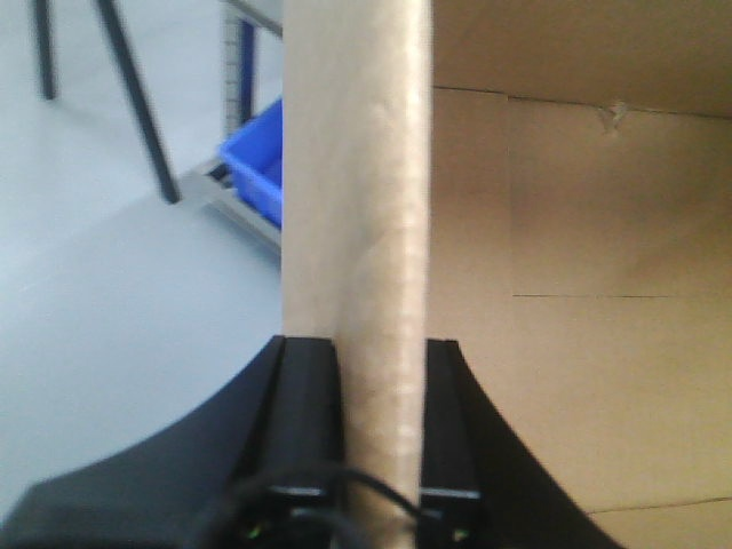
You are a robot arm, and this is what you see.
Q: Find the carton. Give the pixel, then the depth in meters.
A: 549,229, 0.357m
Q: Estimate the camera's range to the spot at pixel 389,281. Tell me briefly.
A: Maybe 0.092m.
